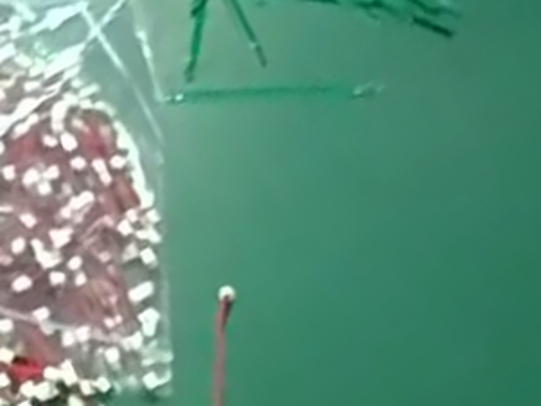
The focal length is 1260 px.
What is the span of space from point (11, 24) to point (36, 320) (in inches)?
5.67

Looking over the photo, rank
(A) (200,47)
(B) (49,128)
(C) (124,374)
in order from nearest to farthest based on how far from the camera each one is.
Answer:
(C) (124,374) < (B) (49,128) < (A) (200,47)

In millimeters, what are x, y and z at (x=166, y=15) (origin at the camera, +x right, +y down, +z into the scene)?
(-41, -75, 500)

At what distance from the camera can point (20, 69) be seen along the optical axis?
1.478 ft

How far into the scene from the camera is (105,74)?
47.4 centimetres

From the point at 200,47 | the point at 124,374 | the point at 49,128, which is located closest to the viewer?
the point at 124,374

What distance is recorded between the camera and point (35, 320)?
1.264 feet

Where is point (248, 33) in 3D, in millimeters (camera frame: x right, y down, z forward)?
(-8, -67, 500)

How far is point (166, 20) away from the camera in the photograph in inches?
19.61

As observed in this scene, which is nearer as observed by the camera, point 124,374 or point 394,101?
point 124,374

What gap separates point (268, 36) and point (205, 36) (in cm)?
2.5

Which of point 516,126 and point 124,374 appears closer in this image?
point 124,374

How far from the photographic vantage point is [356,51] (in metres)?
0.500

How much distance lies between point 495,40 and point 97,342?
0.220 meters

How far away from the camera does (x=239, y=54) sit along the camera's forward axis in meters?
0.491

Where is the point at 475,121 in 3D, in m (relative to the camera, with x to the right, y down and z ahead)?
(0.078, -0.032, 0.498)

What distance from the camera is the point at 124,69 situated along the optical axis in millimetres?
477

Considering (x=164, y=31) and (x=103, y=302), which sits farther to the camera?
(x=164, y=31)

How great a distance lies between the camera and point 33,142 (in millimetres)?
429

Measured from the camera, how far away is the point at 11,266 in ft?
1.300

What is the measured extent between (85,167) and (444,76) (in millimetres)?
155

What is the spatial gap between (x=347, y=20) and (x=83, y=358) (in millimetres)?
192
